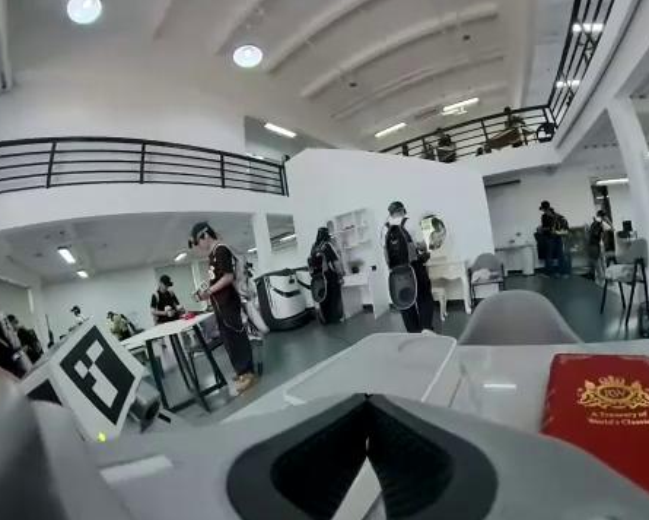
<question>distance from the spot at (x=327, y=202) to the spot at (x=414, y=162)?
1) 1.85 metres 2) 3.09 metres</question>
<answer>1)</answer>
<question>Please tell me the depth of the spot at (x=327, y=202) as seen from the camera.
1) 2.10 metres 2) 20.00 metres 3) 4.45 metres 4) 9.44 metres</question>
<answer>3)</answer>
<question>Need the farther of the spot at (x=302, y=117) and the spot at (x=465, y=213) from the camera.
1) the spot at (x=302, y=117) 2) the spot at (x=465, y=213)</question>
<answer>1)</answer>
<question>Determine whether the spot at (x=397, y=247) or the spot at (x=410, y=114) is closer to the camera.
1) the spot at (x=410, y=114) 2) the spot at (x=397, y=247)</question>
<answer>2)</answer>
